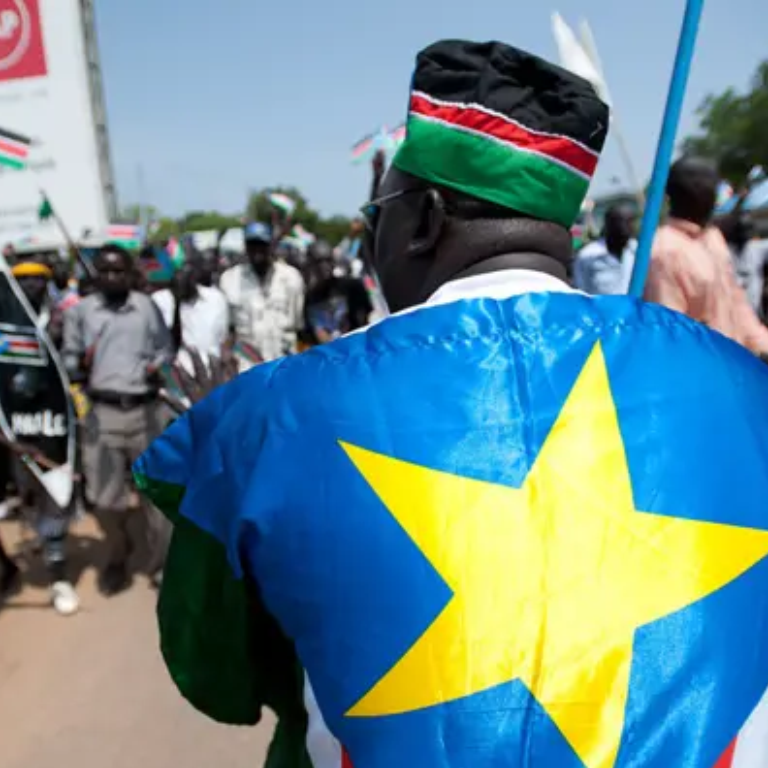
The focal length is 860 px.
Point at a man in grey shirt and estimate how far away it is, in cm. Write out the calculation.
Position in the image: (117, 402)
Endpoints: (113, 247), (117, 592)
Span in pixels = sqrt((117 - 113)**2 + (592 - 247)**2) = 345 px
True span ~ 162.9 cm
Distance from the camera = focal length * true span / span in pixels = 860 * 162.9 / 345 = 406.1 cm
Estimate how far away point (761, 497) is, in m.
1.36
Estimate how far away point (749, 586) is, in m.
1.35
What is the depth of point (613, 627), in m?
1.30
